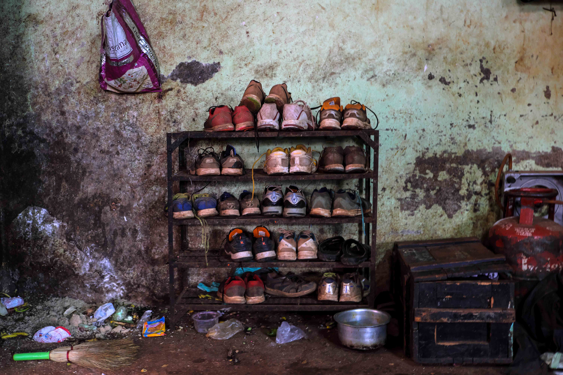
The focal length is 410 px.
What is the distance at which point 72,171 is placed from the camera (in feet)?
11.7

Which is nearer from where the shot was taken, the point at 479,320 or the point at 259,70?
the point at 479,320

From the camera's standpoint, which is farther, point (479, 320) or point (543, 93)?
point (543, 93)

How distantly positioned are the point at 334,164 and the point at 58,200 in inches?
96.6

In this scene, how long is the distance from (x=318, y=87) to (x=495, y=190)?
1.70m

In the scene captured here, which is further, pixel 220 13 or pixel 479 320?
pixel 220 13

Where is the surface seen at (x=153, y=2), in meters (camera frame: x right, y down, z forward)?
(-1.07, -1.55, 3.40)

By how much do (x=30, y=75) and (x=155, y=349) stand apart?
8.35 ft

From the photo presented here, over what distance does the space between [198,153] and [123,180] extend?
711mm

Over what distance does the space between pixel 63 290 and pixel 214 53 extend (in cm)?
249

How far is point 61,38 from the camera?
3471 mm

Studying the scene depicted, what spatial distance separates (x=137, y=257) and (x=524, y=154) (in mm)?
3464

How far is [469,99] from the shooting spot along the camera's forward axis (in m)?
3.41

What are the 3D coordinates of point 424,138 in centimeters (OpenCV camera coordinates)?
(121, -42, 345)

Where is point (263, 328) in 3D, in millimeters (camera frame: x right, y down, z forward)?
(-143, 1110, 3201)

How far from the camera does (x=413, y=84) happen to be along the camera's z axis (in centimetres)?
340

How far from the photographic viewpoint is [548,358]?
2553 mm

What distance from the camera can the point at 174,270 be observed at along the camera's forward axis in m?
3.52

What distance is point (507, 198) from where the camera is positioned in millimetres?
3350

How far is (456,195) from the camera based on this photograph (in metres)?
3.51

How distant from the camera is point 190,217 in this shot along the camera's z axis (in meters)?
3.09
